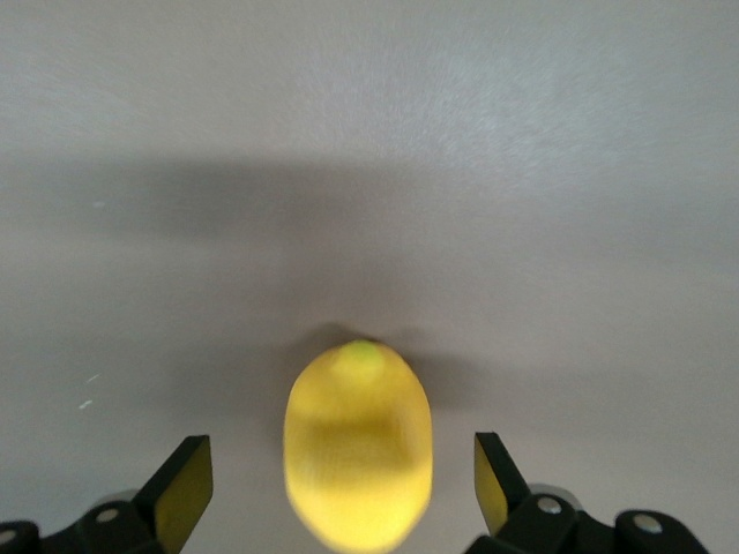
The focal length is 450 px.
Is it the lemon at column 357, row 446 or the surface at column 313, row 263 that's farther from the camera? Farther: the surface at column 313, row 263
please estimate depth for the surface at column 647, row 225 Maybe 19.4 cm.
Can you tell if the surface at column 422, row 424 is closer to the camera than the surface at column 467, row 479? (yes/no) yes
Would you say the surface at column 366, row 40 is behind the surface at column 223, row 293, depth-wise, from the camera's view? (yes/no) no
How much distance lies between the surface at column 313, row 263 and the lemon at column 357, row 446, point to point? That's roughly 8.1 cm.
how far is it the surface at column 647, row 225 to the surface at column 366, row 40 I'd say 14.3 cm.
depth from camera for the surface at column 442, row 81 It's 17.9 cm away.
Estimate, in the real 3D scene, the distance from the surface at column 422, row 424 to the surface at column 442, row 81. My estimate is 13.8 cm.
